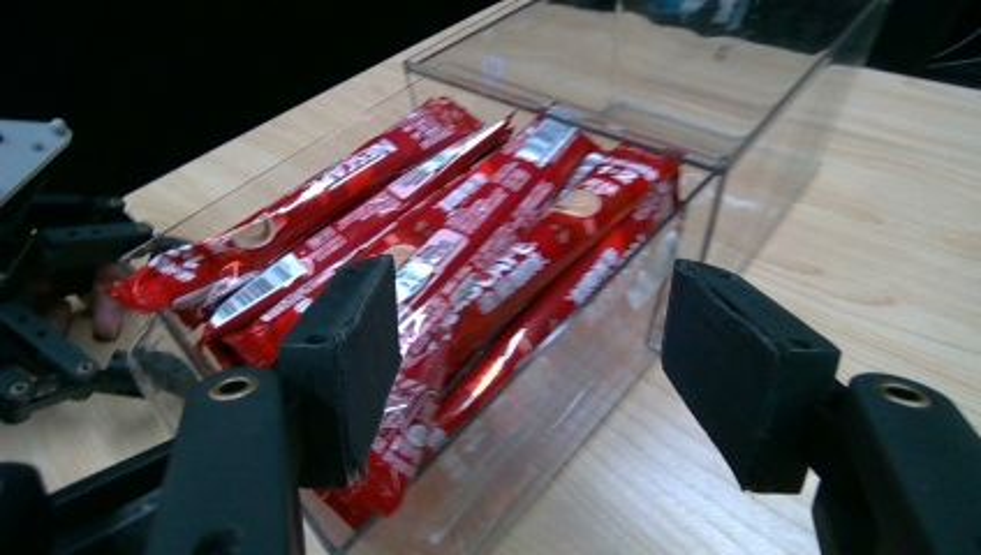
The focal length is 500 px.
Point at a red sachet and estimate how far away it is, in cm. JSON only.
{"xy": [193, 274], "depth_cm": 16.4}
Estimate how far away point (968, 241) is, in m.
0.266
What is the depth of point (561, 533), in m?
0.191
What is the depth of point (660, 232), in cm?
15.7
